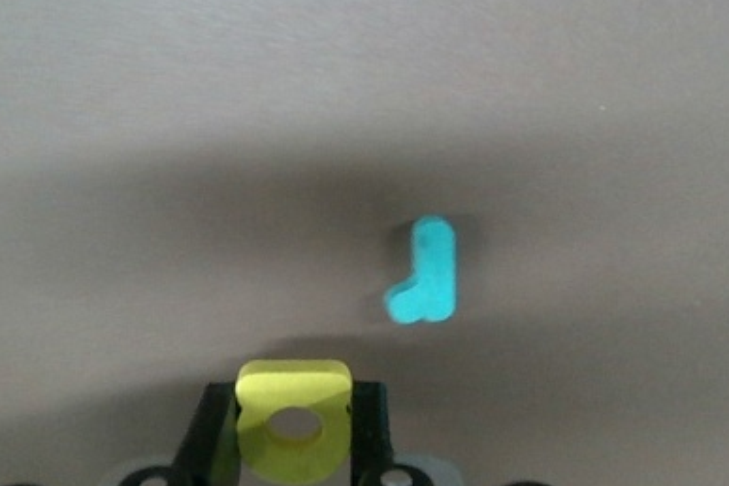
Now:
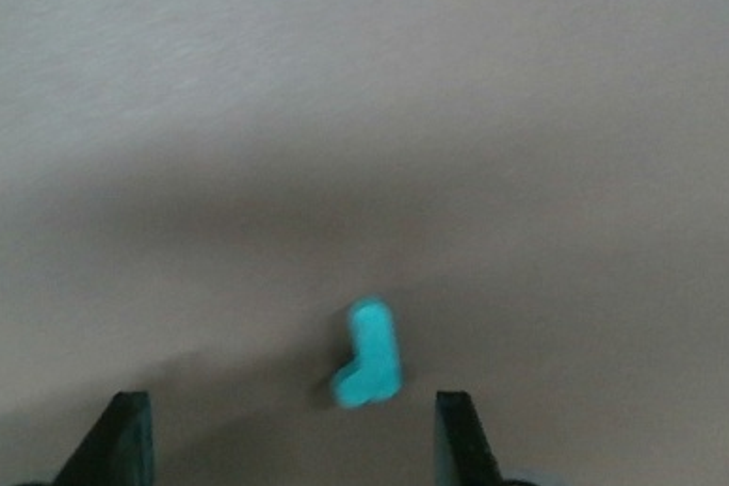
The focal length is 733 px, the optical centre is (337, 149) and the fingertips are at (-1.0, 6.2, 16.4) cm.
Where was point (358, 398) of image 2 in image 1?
[411, 315]
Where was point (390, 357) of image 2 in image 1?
[447, 280]
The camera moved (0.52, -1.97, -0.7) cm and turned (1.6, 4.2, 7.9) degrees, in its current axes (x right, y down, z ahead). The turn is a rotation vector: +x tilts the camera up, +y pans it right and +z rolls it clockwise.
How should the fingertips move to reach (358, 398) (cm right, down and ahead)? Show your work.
Same point in image 1: (411, 315)
Lens distortion: small
Without the rotation = (411, 315) rotated by (-1.6, -4.2, -7.9) degrees = (381, 327)
Shift in y = 327 - 398 = -71 px
Pixels from centre = 327 - 149 = 178 px
Depth = (focal length * move down - pixels from centre * move ahead) / shift = (733 * (-1.97) - 178 * (-0.7)) / (-71) = (-1444.01 - (-124.6)) / (-71) = -1319.41 / (-71) = 18.6 cm
Right of the camera = (x - centre x) * depth / focal length = (358 - 337) * 18.6 / 733 = 0.5 cm
Down from the camera = (y - centre y) * depth / focal length = (398 - 149) * 18.6 / 733 = 6.3 cm
Offset = (right, down, depth) - fingertips = (0.5, 6.3, 18.6) - (-1.0, 6.2, 16.4) = (1.5, 0.1, 2.2) cm
Between the fingers? no
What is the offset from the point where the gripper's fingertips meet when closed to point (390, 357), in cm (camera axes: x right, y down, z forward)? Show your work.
Same point in image 1: (447, 280)
Lens distortion: small
Without the rotation = (447, 280) rotated by (-1.6, -4.2, -7.9) degrees = (411, 287)
Shift in y = 287 - 357 = -70 px
Pixels from centre = 287 - 149 = 138 px
Depth = (focal length * move down - pixels from centre * move ahead) / shift = (733 * (-1.97) - 138 * (-0.7)) / (-70) = (-1444.01 - (-96.6)) / (-70) = -1347.41 / (-70) = 19.2 cm
Right of the camera = (x - centre x) * depth / focal length = (390 - 337) * 19.2 / 733 = 1.4 cm
Down from the camera = (y - centre y) * depth / focal length = (357 - 149) * 19.2 / 733 = 5.4 cm
Offset = (right, down, depth) - fingertips = (1.4, 5.4, 19.2) - (-1.0, 6.2, 16.4) = (2.4, -0.8, 2.8) cm
Between the fingers? no
